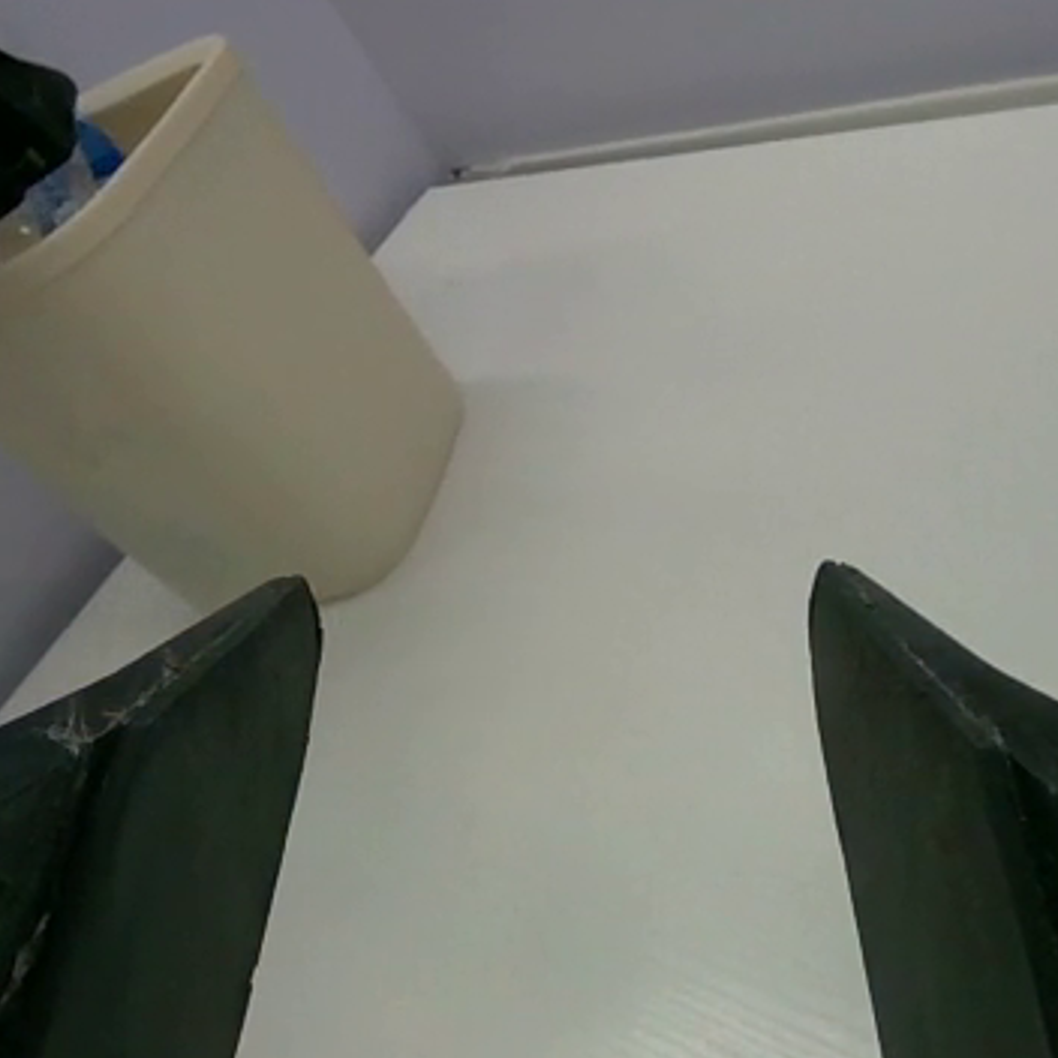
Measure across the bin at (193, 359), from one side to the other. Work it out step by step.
Physical span: about 20.5 cm
Edge pixels: (86, 515), (338, 213)
Span in the image = sqrt((338 - 86)^2 + (515 - 213)^2) = 393 px
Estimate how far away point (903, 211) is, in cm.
68.9
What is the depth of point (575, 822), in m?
0.489
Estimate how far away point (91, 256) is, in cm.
51.7
